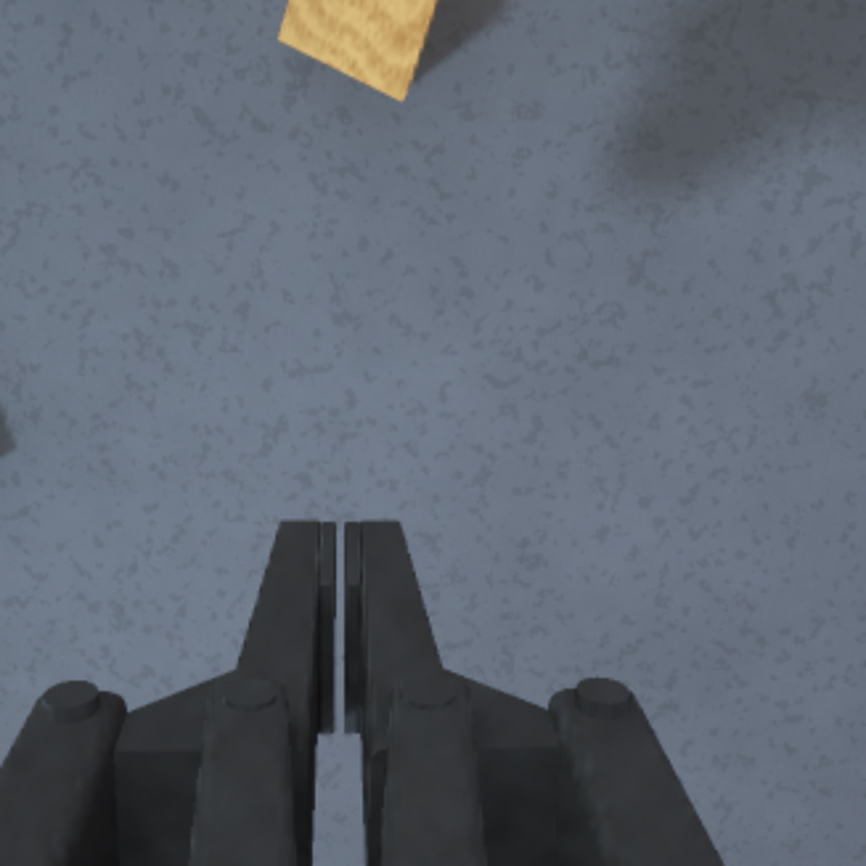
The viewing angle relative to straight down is 22°.
